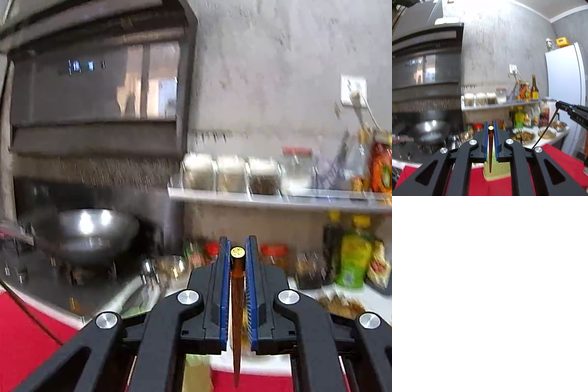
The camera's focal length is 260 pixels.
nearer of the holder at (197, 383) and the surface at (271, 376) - the holder at (197, 383)
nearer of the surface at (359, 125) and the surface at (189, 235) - the surface at (359, 125)
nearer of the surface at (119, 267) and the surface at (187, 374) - the surface at (187, 374)
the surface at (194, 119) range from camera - 801 millimeters
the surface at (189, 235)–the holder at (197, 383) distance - 570 millimeters
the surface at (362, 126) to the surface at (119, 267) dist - 888 millimeters
